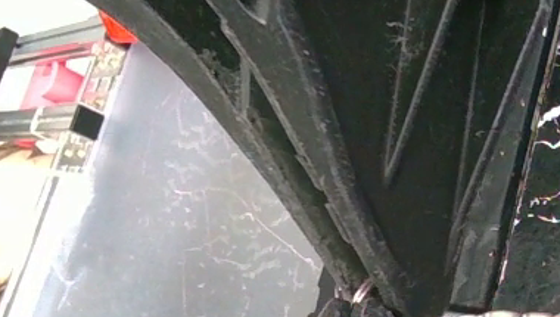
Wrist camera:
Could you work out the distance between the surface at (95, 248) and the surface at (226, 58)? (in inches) Somewhere around 21.4 in.
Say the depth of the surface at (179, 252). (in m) It's roughly 0.539 m from the lens.
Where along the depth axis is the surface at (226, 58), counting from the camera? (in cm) Estimated at 13.8 cm.
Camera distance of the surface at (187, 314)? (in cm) Depth: 49.9 cm.
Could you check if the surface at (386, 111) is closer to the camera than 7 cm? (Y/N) N
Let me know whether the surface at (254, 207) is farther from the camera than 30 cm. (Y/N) Y
